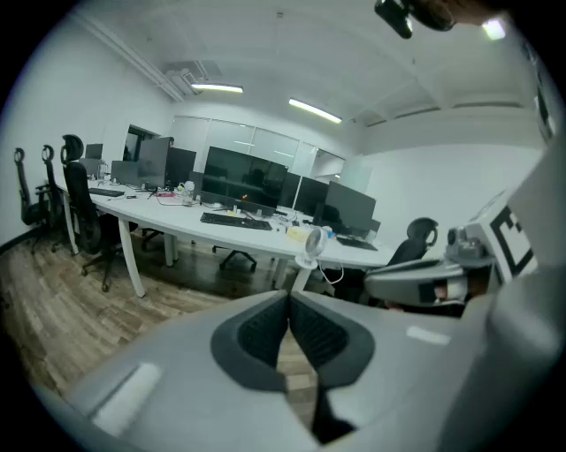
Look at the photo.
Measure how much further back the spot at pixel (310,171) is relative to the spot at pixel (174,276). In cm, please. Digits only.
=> 233
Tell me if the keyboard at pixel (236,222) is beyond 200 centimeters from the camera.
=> nope
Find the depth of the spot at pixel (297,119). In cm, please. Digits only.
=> 293
